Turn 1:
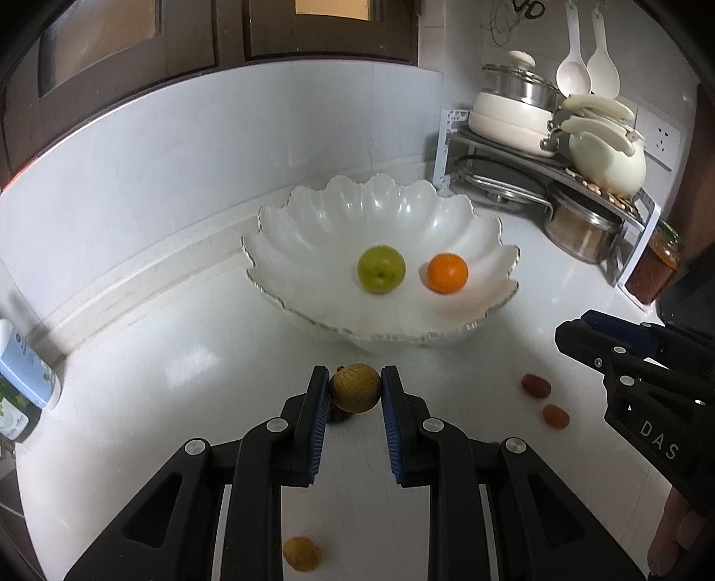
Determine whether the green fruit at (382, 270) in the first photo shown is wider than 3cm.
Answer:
yes
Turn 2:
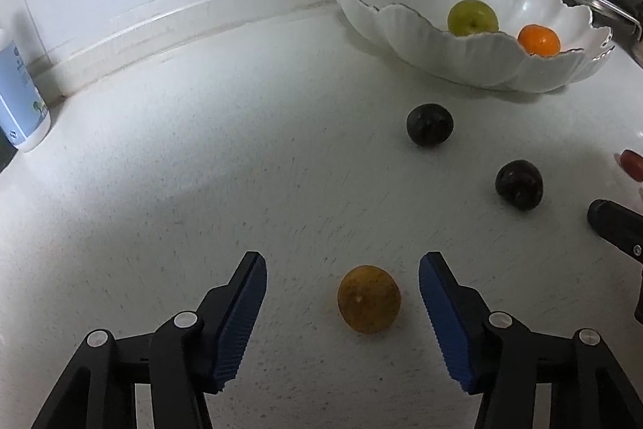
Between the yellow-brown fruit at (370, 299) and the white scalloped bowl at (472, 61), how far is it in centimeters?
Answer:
15.8cm
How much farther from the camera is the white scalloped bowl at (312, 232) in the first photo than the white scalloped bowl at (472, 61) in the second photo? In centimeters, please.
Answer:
15.2cm
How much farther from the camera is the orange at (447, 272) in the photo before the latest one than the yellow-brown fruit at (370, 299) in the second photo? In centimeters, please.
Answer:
15.3cm
